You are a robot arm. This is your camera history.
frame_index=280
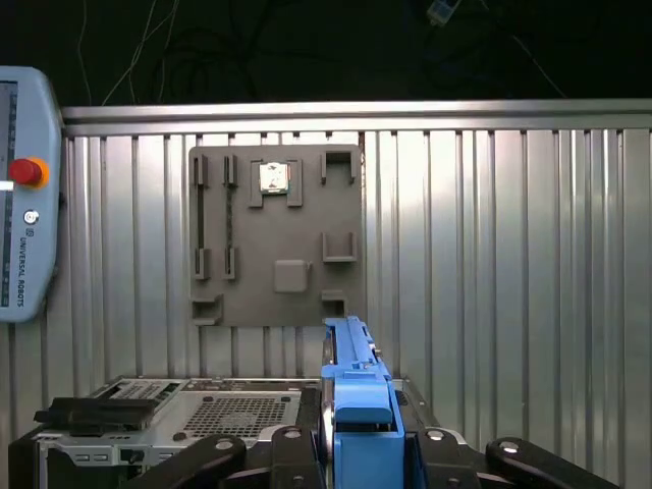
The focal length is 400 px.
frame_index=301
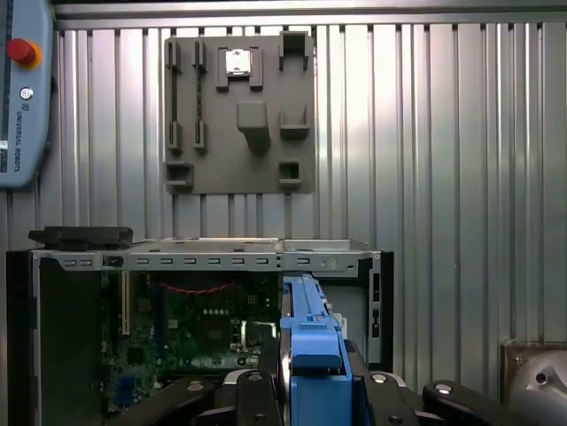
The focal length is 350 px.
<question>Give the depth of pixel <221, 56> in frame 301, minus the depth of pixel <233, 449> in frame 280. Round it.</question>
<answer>0.37 meters</answer>
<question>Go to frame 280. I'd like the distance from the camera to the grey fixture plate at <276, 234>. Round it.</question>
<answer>0.48 meters</answer>
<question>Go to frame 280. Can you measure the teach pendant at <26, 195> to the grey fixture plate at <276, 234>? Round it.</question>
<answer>0.29 meters</answer>
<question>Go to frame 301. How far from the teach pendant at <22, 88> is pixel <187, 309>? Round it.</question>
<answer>0.37 meters</answer>
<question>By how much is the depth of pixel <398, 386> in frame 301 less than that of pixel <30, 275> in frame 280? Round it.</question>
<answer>0.35 meters</answer>
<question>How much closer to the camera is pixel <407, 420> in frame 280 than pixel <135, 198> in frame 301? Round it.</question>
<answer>0.37 meters</answer>
